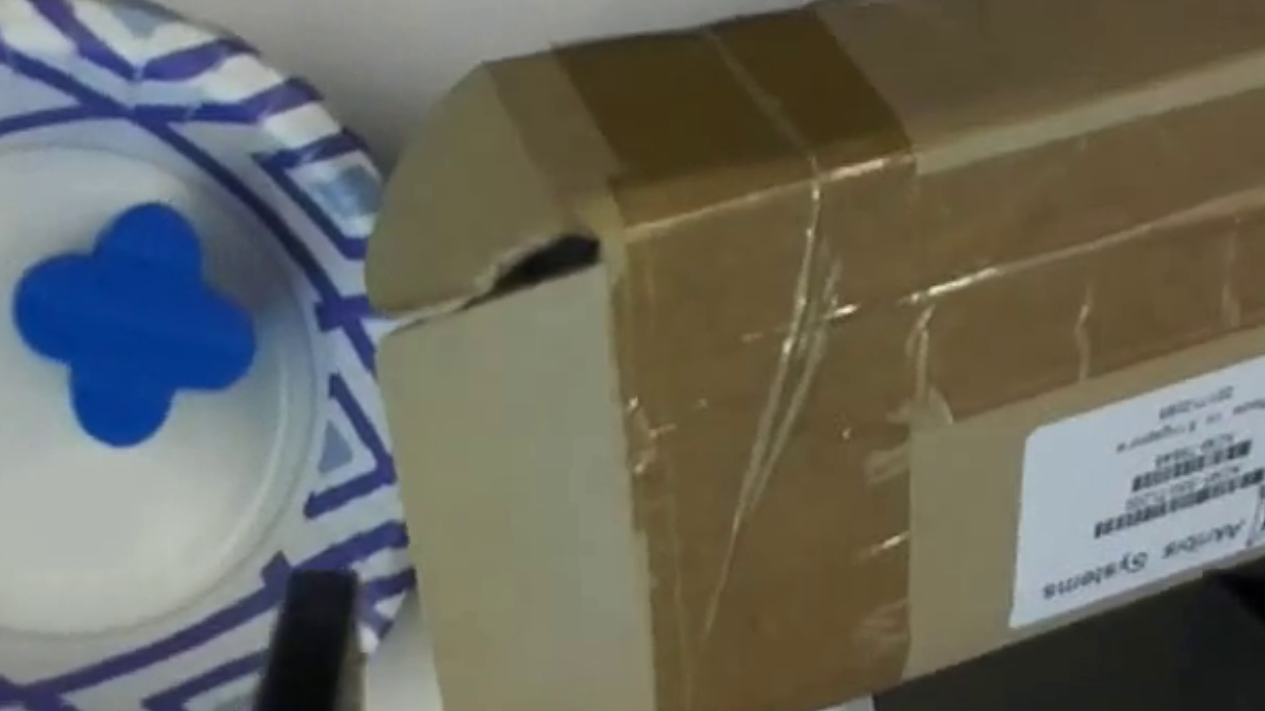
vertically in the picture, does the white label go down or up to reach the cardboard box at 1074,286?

Up.

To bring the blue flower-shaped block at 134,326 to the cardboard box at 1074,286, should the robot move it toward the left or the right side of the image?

Right.

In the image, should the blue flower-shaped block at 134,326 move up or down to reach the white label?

Down.

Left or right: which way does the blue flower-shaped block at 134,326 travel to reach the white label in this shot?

Right.

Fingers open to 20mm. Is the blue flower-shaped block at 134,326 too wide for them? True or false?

True.

